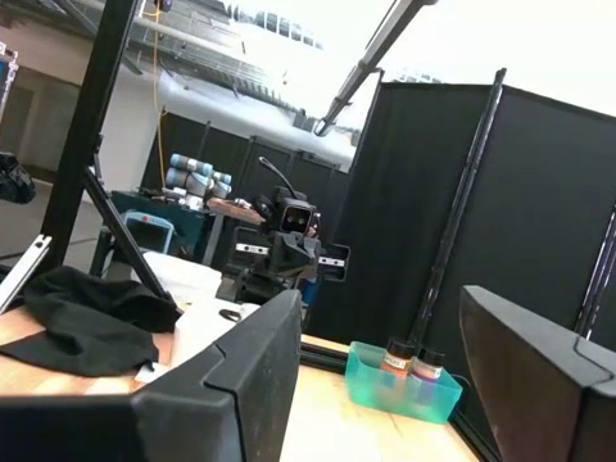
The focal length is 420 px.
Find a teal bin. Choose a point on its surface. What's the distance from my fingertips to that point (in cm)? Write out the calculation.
Where the fingertips would meet: pixel (378, 304), depth: about 10.9 cm
Teal bin: pixel (417, 398), depth: about 68.0 cm
Ahead = object depth - fingertip depth = 68.0 - 10.9 = 57.1 cm
Right of the fingertips: about 12.1 cm
Down from the fingertips: about 25.2 cm
Distance = sqrt(ahead^2 + right^2 + down^2) = sqrt(57.1^2 + 12.1^2 + 25.2^2) = 63.6 cm
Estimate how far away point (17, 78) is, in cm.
411.5
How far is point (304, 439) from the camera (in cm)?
52.3
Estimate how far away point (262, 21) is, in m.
3.858
